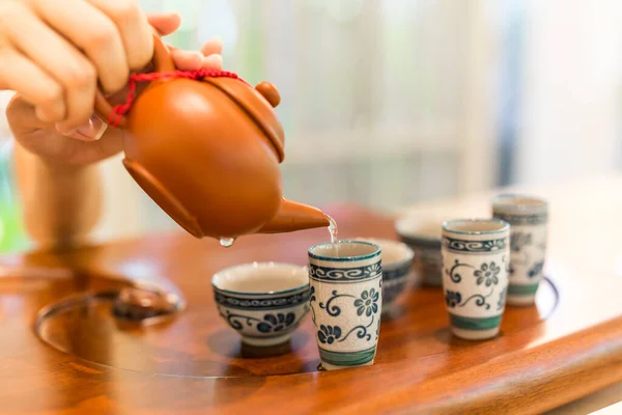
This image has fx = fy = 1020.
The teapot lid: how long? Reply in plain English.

Measured along its longest side, the teapot lid is about 1.7 inches.

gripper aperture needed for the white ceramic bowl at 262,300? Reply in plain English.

The white ceramic bowl at 262,300 has a width of 1.9 inches.

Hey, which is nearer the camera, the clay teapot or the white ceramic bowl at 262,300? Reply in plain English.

Between the clay teapot and the white ceramic bowl at 262,300, the one more in the foreground is the clay teapot.

